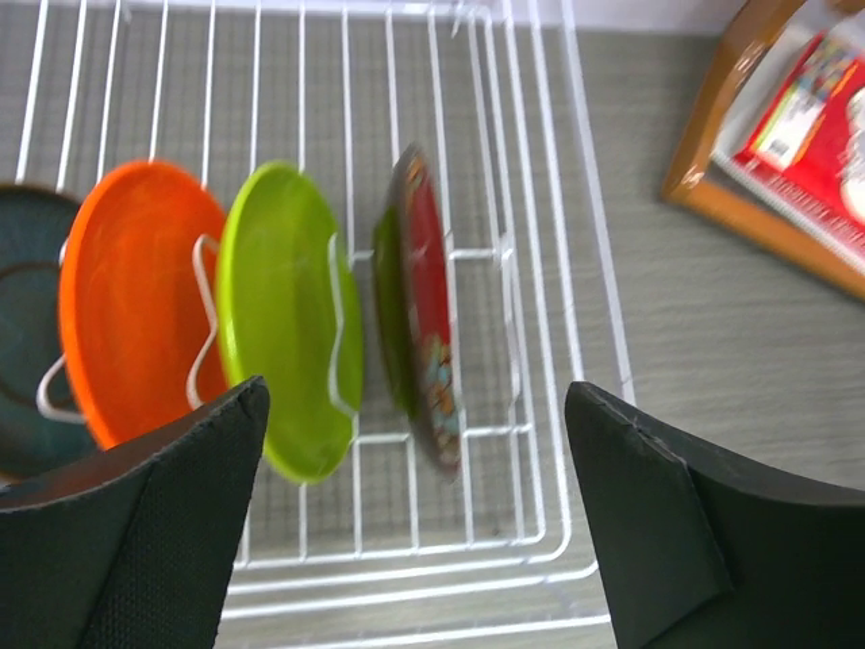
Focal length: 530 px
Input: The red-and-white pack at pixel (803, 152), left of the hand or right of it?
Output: right
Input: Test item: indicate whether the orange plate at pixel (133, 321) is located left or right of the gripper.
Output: left
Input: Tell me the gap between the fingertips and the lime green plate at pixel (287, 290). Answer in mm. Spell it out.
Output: one hundred eight millimetres
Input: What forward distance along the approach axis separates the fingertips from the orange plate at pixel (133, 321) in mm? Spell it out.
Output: fifty-nine millimetres
